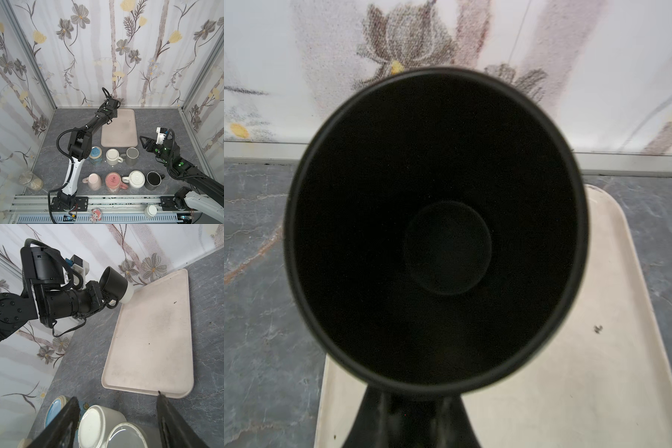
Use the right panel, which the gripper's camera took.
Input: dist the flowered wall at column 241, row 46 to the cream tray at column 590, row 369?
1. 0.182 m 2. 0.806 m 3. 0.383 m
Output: 3
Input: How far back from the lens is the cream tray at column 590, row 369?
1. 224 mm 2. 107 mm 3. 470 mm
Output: 1
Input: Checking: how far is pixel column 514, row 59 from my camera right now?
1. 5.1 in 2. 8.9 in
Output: 2
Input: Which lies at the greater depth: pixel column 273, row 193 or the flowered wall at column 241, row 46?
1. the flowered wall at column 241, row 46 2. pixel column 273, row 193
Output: 2
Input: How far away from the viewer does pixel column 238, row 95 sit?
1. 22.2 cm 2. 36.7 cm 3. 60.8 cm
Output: 1
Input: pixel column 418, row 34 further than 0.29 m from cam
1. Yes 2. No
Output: 2
